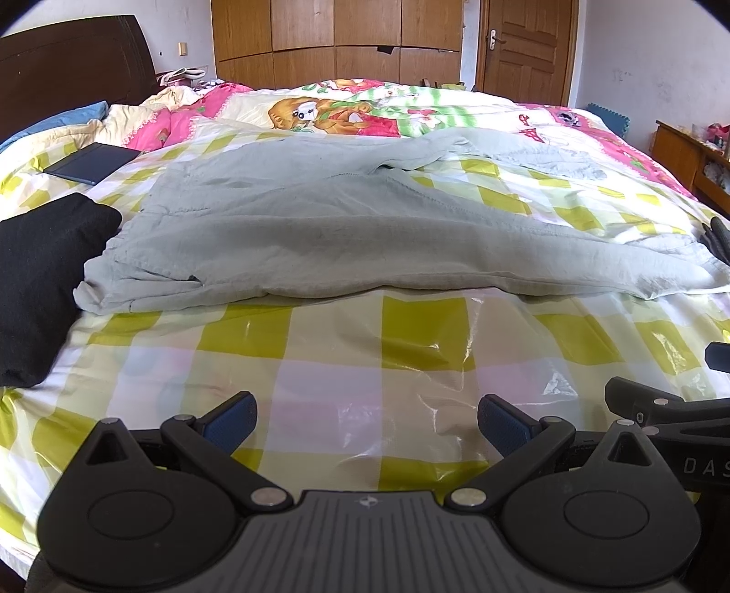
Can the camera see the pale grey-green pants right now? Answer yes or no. Yes.
